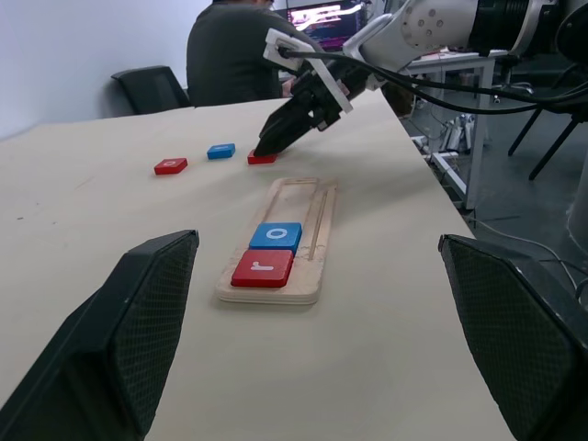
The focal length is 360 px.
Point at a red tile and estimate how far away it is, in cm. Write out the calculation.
Location: (262, 268)
Edges: (236, 268), (290, 268)
Apparent size = 290 - 236 = 54 px
Actual size ≈ 3.1 cm
Depth = focal length × actual size / apparent size = 360 × 3.1 / 54 = 20.7 cm
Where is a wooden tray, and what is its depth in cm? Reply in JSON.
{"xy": [305, 201], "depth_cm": 29.1}
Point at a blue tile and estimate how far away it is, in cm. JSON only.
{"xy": [272, 236], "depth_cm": 23.1}
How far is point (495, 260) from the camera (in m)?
0.075
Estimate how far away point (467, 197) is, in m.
1.486
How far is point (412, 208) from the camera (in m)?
0.264
